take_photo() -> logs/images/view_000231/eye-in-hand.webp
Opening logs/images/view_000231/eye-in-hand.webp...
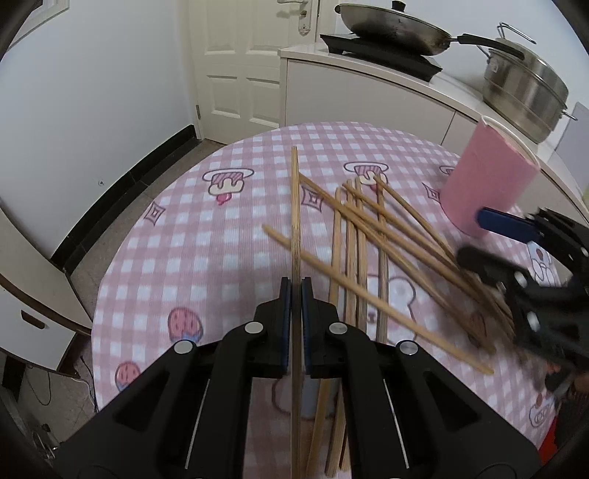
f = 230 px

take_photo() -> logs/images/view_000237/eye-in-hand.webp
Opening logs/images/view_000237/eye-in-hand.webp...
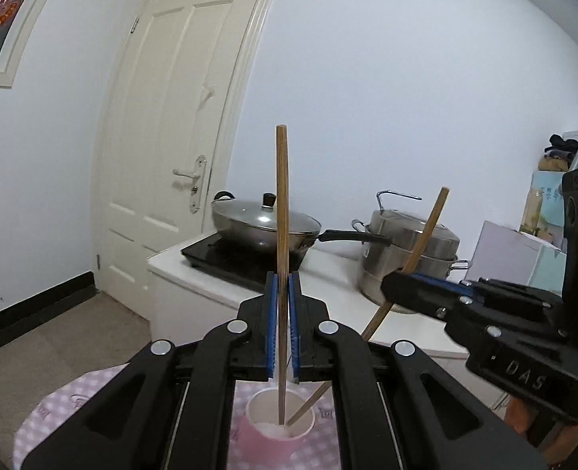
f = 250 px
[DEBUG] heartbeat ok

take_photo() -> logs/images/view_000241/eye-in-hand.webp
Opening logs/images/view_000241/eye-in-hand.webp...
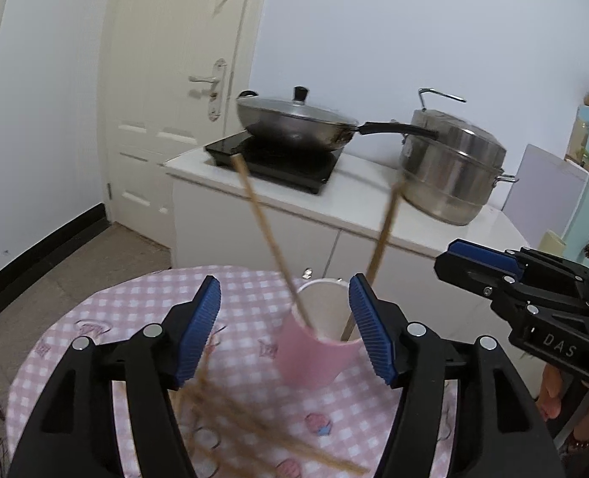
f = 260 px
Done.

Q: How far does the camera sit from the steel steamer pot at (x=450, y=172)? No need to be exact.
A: Approx. 49 cm
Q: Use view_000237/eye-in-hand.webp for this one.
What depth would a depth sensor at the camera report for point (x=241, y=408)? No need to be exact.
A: Approx. 31 cm
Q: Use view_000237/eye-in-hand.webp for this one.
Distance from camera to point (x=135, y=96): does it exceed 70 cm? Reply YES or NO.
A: YES
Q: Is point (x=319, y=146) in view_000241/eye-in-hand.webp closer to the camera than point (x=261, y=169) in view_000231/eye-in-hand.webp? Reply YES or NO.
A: NO
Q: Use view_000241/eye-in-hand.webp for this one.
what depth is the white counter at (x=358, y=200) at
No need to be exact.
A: Approx. 55 cm
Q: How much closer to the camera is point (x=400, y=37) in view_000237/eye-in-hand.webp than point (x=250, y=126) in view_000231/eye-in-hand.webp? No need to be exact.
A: 56 cm
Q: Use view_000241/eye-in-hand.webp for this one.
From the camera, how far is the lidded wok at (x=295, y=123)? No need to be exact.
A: Approx. 50 cm
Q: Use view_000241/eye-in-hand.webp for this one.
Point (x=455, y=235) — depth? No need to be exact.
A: Approx. 52 cm
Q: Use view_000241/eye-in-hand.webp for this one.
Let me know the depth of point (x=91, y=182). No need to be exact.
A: Approx. 122 cm
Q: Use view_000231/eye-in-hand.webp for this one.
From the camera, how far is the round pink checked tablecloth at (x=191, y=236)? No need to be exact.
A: Approx. 18 cm
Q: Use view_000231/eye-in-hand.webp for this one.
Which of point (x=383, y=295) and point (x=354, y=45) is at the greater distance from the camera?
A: Point (x=354, y=45)
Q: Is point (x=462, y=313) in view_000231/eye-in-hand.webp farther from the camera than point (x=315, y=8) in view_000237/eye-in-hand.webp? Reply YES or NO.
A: NO
